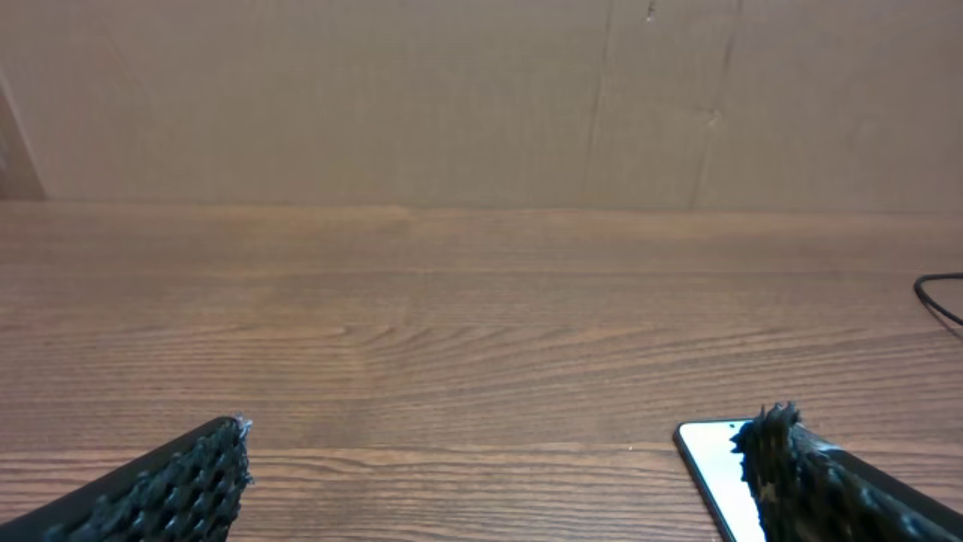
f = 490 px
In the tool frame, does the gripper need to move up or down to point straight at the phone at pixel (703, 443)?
Down.

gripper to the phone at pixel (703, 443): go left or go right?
Right.

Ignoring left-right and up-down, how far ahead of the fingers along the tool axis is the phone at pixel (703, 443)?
Approximately 15.4 cm.

